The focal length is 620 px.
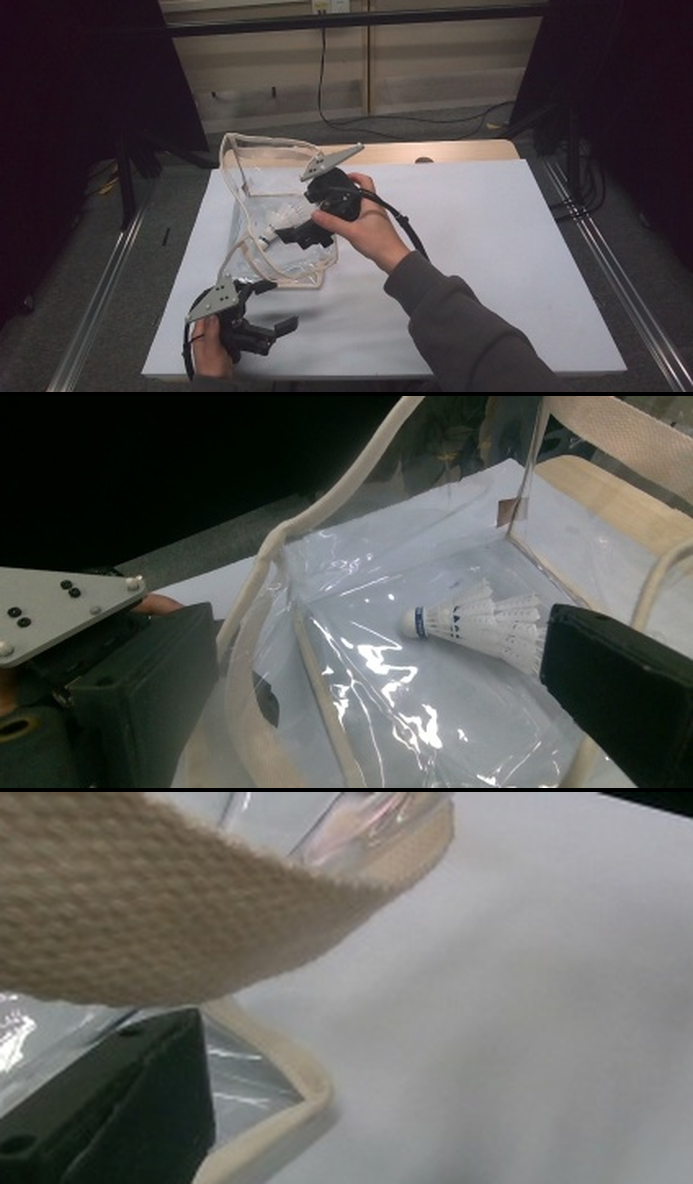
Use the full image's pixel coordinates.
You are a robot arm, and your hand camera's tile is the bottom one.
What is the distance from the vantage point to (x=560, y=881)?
374mm

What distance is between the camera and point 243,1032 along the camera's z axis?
21.1cm

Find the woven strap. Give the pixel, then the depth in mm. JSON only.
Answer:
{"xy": [38, 867], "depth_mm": 57}

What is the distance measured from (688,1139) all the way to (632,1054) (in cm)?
4.6

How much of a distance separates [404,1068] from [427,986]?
55mm

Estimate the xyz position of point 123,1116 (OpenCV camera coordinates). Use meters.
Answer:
(-0.025, 0.015, 0.073)

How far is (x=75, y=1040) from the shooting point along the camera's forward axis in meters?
0.21

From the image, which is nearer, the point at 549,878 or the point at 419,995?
the point at 419,995

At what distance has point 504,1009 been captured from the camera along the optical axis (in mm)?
255

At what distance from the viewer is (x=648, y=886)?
0.39 metres

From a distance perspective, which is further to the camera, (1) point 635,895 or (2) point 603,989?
(1) point 635,895

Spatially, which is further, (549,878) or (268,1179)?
(549,878)

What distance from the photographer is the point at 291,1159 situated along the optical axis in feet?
0.59

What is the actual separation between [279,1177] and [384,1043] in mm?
70

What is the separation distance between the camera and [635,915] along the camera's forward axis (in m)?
0.35

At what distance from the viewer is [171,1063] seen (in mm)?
84

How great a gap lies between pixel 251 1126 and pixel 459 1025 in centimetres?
9.5

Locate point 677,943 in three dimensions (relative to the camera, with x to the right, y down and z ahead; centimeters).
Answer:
(18.5, -2.5, 32.4)
